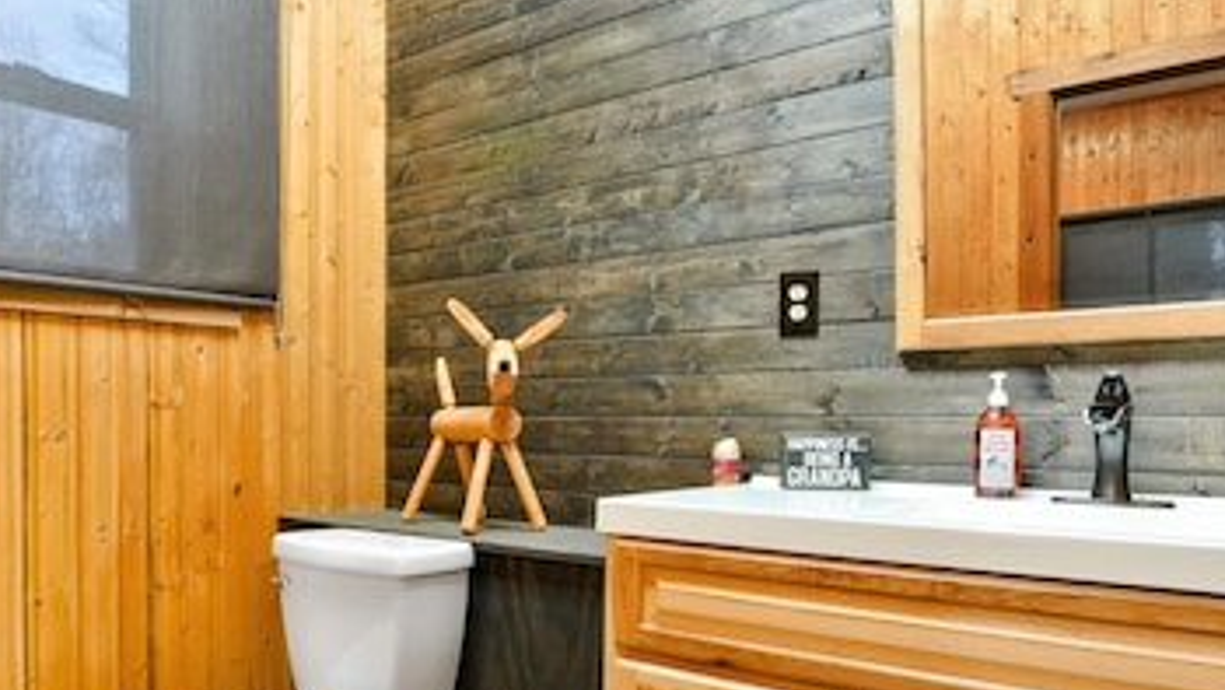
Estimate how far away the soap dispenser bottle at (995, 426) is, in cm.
160.5
